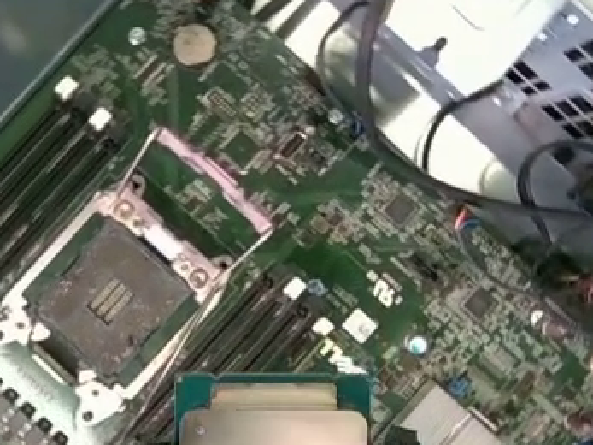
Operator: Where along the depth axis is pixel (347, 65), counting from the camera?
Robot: Roughly 33.7 centimetres.
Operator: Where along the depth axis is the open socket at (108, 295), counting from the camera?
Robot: Roughly 30.8 centimetres.
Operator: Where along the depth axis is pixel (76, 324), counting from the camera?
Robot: Roughly 30.6 centimetres.
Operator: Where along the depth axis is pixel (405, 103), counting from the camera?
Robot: Roughly 34.2 centimetres.
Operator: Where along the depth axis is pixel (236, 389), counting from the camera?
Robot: Roughly 15.8 centimetres.
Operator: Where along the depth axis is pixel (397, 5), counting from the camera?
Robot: Roughly 24.2 centimetres.
